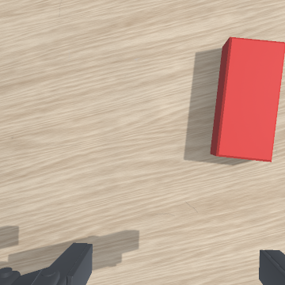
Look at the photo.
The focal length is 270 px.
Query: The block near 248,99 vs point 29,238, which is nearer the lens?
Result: the block near 248,99
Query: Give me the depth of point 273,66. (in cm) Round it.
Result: approximately 18 cm
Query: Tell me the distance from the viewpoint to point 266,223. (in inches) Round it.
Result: approximately 8 in
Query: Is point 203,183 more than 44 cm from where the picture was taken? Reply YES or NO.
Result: NO
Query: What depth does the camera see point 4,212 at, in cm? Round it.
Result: approximately 21 cm
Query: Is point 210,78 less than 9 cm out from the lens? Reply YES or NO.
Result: NO
